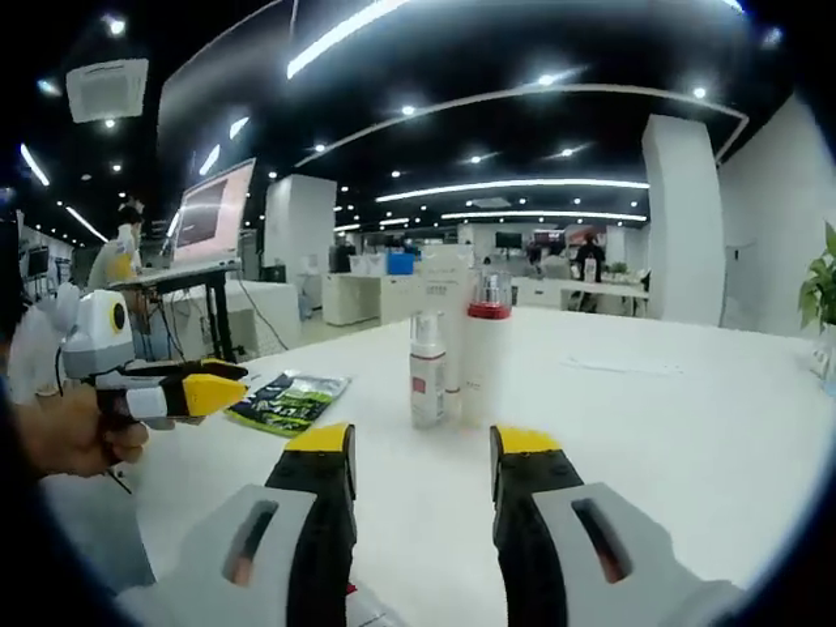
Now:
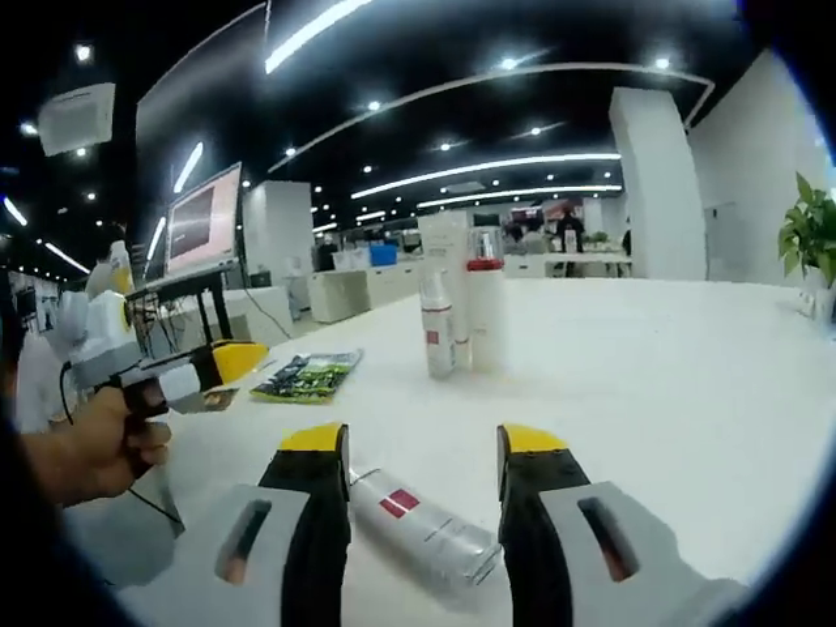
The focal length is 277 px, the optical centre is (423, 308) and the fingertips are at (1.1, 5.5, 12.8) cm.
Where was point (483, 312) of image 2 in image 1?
[479, 365]
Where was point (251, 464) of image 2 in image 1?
[229, 487]
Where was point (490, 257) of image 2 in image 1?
[496, 304]
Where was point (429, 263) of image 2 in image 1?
[425, 302]
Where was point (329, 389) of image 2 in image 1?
[304, 422]
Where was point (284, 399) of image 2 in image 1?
[257, 425]
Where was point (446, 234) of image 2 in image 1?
[450, 267]
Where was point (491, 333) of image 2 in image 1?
[485, 388]
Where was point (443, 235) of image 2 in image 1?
[447, 269]
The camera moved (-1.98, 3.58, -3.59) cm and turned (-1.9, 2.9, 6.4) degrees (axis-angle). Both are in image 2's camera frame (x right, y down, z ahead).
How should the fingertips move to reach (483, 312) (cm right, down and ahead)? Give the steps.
In image 1: (479, 365)
Lens distortion: small
Corrected for the turn = (479, 365) rotated by (1.9, -2.9, -6.4) degrees = (470, 349)
Disparity in y = 349 − 312 = 37 px
Pixels from centre = 349 − 308 = 41 px
Depth = (focal length × move down − pixels from centre × move ahead) / disparity = (277 × 3.58 − 41 × (-3.59)) / 37 = (991.66 − (-147.19)) / 37 = 1138.85 / 37 = 30.8 cm
Right of the camera ≈ 6.9 cm
Down from the camera ≈ 0.5 cm
From the fingertips = (right, down, depth) − fingertips = (6.9, 0.5, 30.8) − (1.1, 5.5, 12.8) = (5.8, -5.0, 18.0) cm
Is that point where the fingertips would close? no
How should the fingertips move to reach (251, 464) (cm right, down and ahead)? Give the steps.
In image 1: (229, 487)
Lens distortion: too large to triangulate
Estimated depth ≈ 17.7 cm
Right of the camera ≈ -14.8 cm
Down from the camera ≈ 13.5 cm
From the fingertips = (right, down, depth) − fingertips = (-14.8, 13.5, 17.7) − (1.1, 5.5, 12.8) = (-15.9, 8.0, 4.9) cm
Is that point where the fingertips would close? no
